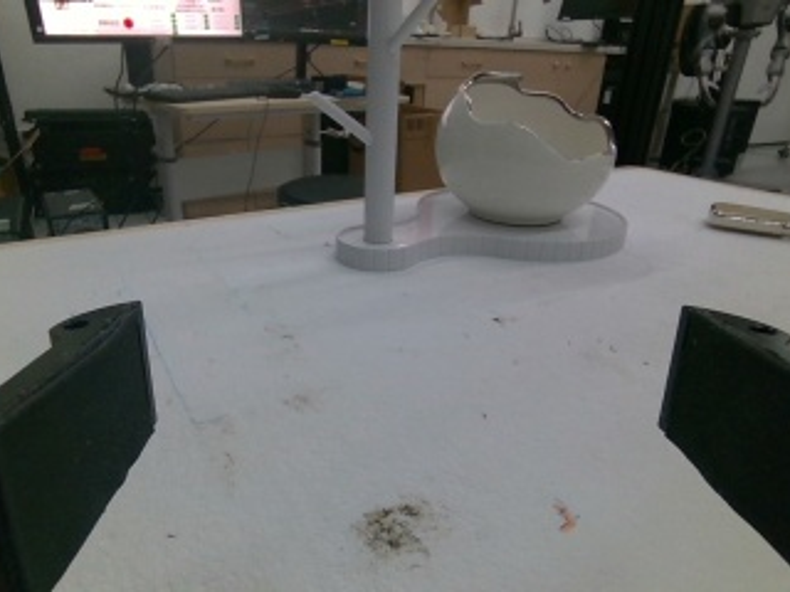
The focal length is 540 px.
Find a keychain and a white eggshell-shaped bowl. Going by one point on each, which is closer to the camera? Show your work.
Keychain: at (736, 215), depth ~ 46.3 cm
White eggshell-shaped bowl: at (524, 154), depth ~ 36.4 cm
Comparison: 36.4 < 46.3
Answer: white eggshell-shaped bowl
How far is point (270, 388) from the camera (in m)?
0.23
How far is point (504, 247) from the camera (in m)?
0.38
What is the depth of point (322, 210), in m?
0.49
